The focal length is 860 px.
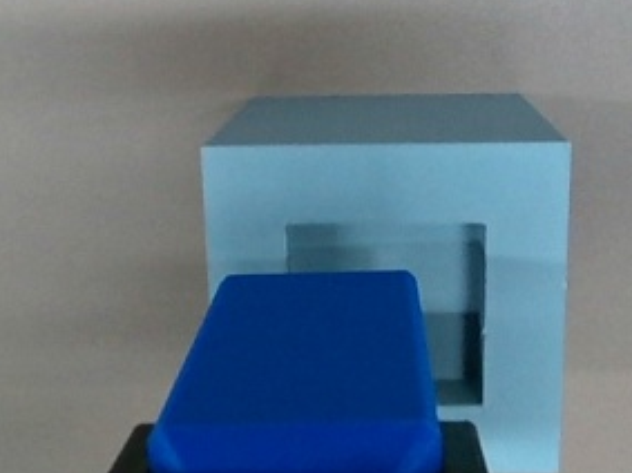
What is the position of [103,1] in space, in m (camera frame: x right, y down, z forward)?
(-0.069, -0.077, 0.278)

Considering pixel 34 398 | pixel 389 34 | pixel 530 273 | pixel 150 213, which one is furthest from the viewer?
pixel 34 398

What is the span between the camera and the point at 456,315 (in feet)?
0.752

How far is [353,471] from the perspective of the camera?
5.34 inches

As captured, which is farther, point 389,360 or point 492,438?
point 492,438

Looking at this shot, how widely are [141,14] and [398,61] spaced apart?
0.280 ft

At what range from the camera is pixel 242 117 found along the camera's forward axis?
25.7 centimetres

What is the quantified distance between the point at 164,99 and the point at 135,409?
0.115 metres

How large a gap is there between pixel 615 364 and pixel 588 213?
0.188 feet

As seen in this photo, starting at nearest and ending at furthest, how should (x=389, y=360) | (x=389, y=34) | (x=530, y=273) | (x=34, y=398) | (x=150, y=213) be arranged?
(x=389, y=360) < (x=530, y=273) < (x=389, y=34) < (x=150, y=213) < (x=34, y=398)

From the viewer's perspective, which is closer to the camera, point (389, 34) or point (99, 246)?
point (389, 34)

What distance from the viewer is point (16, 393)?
0.324 m

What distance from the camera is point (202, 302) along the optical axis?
30.8 centimetres

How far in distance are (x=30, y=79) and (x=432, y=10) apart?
13.5 cm

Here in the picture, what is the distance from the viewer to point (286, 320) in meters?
0.179

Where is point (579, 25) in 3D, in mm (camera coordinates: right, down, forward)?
(85, -68, 269)

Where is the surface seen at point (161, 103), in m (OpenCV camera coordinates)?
(-0.051, -0.045, 0.287)

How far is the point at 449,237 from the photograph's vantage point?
0.221 metres

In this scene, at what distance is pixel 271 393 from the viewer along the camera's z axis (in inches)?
5.84

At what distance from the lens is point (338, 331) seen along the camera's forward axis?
17.1 centimetres

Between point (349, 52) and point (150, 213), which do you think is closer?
point (349, 52)

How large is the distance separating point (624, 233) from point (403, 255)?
105mm

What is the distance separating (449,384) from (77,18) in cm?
16.6
